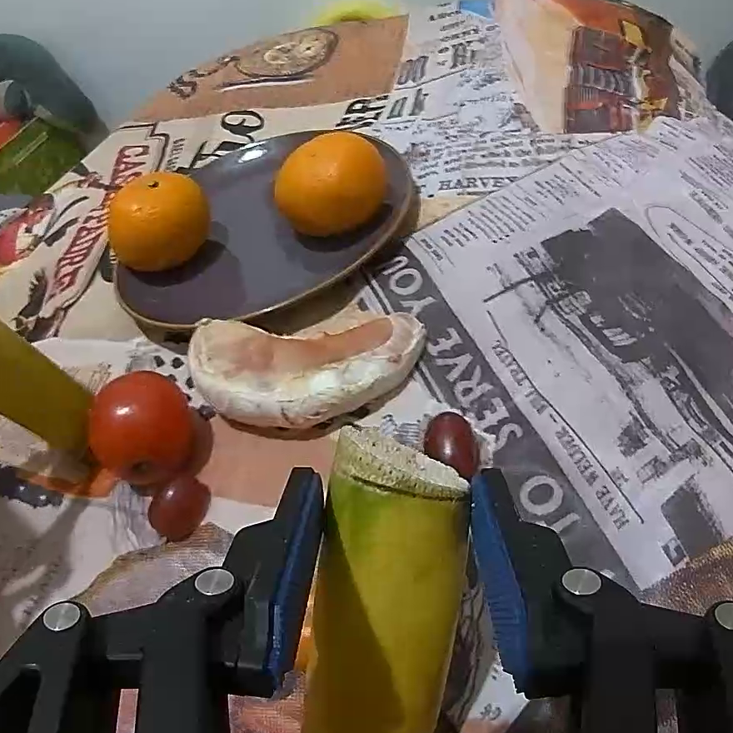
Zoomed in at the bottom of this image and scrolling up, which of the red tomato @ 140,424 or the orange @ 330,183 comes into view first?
the red tomato
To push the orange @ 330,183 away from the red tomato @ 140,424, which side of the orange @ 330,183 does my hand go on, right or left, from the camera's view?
left
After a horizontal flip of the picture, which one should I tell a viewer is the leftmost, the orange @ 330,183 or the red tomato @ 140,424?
the orange
